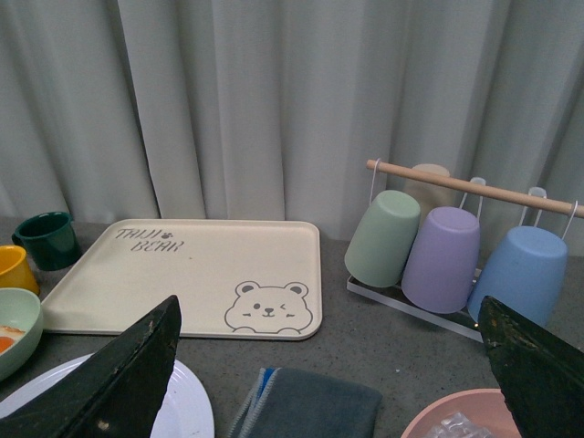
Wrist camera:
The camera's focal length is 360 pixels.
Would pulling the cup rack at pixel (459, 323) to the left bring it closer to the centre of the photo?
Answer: Yes
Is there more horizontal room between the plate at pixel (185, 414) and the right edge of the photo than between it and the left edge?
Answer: Yes
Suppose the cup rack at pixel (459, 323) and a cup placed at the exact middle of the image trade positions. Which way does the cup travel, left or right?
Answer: Right
